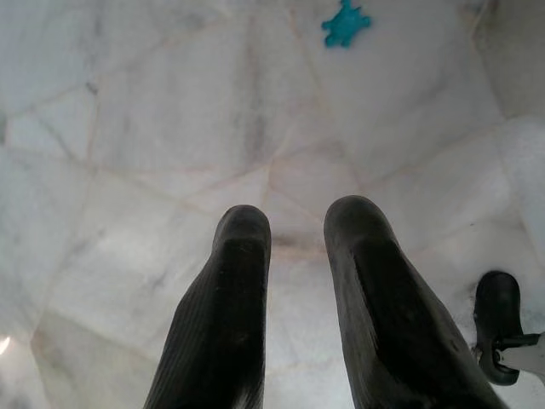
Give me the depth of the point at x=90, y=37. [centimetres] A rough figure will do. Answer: About 75 centimetres from the camera.
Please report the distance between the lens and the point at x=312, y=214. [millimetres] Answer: It's 667 millimetres away.
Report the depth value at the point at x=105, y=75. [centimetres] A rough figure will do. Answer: The camera is 73 centimetres from the point at x=105, y=75.
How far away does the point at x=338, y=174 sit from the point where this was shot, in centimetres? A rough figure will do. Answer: I'd estimate 66 centimetres.
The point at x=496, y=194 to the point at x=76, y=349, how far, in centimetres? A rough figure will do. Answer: I get 90 centimetres.
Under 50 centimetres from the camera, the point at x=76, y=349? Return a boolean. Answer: False
